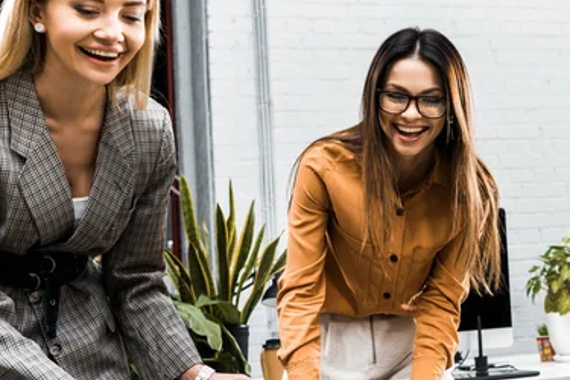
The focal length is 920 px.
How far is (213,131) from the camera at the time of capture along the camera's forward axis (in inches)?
174

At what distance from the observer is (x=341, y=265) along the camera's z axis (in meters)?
2.02

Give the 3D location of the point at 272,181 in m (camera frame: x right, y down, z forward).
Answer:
(-0.06, -0.04, 4.37)

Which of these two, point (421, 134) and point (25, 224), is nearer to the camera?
point (25, 224)

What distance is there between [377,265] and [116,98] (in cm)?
72

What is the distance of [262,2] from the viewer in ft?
14.8

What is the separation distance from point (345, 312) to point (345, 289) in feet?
0.17

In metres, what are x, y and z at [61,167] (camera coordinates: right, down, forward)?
(-0.35, -0.03, 1.46)

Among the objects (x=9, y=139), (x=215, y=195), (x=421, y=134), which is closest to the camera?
(x=9, y=139)

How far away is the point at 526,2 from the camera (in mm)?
4910

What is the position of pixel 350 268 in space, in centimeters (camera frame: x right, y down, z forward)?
(14, 17, 201)

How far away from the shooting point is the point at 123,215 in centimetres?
155

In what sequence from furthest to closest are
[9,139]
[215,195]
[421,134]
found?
[215,195], [421,134], [9,139]

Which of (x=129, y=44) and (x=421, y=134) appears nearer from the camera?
(x=129, y=44)

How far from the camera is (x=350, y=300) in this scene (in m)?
2.03

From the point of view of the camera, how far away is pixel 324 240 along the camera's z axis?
2.00 metres

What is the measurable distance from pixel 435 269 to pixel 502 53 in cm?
302

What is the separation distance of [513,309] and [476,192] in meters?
2.86

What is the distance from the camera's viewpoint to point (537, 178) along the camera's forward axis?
188 inches

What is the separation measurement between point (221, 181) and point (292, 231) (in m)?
2.43

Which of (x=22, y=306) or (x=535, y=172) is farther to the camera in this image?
(x=535, y=172)

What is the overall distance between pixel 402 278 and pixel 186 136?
2.87 metres

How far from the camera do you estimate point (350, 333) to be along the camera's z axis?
6.71 feet
